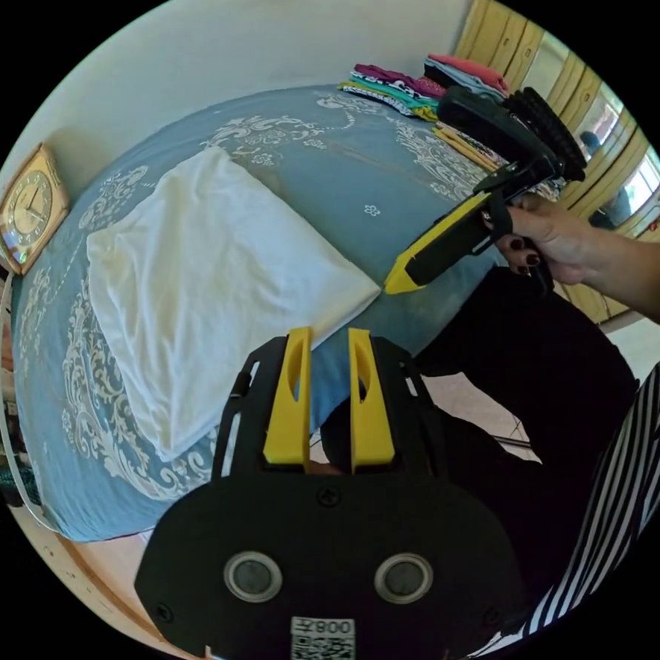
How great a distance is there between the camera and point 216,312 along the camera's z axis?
0.184 meters

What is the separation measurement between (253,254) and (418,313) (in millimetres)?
189

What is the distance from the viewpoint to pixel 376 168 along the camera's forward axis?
0.299m

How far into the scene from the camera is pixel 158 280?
0.181 metres

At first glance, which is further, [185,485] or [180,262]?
[180,262]

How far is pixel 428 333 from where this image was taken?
216 millimetres

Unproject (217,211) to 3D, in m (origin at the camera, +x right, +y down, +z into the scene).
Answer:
(-0.145, -0.154, 0.223)

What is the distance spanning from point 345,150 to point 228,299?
35.9 centimetres

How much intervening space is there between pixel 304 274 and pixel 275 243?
5.1 cm

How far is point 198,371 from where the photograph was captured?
17.0 cm

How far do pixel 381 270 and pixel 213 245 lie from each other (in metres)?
0.195

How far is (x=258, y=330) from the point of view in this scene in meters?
0.184

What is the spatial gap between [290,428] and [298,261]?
17.2 centimetres

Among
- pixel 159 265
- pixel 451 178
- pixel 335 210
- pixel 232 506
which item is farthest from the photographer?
pixel 451 178

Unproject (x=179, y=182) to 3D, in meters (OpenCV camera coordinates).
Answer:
(-0.240, -0.239, 0.229)

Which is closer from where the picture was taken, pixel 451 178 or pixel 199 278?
pixel 199 278

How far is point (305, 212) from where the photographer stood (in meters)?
0.243

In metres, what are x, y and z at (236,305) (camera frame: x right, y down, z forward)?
(-0.090, -0.025, 0.188)

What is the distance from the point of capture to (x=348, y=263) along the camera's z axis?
20.8 cm

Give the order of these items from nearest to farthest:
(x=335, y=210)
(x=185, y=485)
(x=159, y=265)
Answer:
1. (x=185, y=485)
2. (x=159, y=265)
3. (x=335, y=210)

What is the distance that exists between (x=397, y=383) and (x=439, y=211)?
31.9cm

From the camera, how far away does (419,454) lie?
5.9cm

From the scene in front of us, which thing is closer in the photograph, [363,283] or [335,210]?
[363,283]
